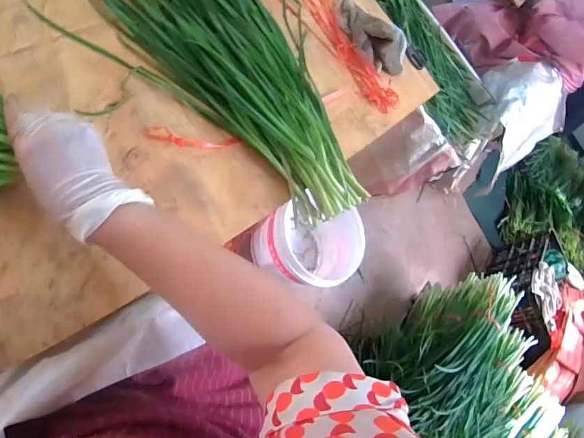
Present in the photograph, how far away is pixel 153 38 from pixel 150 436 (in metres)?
0.439

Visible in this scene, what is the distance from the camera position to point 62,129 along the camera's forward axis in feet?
0.973

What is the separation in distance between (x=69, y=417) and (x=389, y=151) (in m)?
0.910

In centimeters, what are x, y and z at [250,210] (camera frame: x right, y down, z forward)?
(-4.8, -1.0, 49.0)

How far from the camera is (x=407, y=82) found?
0.712m

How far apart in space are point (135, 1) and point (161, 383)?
0.461 meters

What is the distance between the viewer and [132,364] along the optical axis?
387 millimetres

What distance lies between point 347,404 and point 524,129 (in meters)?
1.258

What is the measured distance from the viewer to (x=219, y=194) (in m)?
0.470

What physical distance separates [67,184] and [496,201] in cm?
178.0

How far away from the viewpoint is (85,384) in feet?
1.123

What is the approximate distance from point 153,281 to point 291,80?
1.063ft

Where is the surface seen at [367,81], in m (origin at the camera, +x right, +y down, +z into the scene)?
(0.127, -0.213, 0.662)

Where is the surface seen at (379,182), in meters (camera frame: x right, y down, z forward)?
(0.227, -0.088, 1.093)

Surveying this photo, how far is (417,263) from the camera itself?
1.304 m

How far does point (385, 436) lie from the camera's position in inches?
8.81

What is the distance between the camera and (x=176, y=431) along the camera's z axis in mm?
335

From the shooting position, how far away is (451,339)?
0.968m
